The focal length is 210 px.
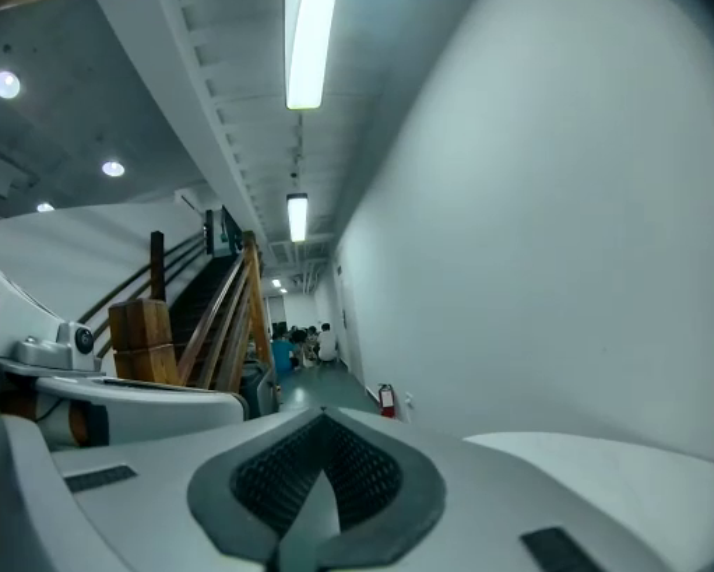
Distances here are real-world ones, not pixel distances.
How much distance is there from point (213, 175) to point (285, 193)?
1.030 metres

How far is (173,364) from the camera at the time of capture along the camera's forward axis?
1.818ft

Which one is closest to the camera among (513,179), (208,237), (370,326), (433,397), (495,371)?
(513,179)

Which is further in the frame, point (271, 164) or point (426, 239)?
point (271, 164)

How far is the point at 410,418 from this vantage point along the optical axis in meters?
1.539

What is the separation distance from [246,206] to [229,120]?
96.7 centimetres

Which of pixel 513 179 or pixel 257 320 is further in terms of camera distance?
pixel 257 320

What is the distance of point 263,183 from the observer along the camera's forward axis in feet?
6.731

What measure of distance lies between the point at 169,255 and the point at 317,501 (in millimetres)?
3860

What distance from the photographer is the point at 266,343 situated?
2571 mm

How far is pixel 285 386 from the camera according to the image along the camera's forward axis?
3.355m

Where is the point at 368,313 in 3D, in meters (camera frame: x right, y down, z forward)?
(0.130, 0.316, 2.398)

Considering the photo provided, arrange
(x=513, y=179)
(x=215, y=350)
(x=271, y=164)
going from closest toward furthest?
(x=513, y=179)
(x=215, y=350)
(x=271, y=164)

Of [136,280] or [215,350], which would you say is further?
[136,280]

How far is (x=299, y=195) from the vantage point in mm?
1945

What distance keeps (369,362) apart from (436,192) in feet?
7.036

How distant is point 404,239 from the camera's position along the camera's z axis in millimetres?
1393

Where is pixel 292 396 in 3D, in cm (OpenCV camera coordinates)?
(-97.0, 170.1, 289.3)

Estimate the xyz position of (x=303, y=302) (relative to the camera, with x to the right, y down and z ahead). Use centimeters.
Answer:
(-144.2, 44.7, 561.4)

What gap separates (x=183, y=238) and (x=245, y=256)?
214.5 centimetres

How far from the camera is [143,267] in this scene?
6.567 feet

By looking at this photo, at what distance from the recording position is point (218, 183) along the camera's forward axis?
151.4 cm

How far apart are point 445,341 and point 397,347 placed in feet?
2.172
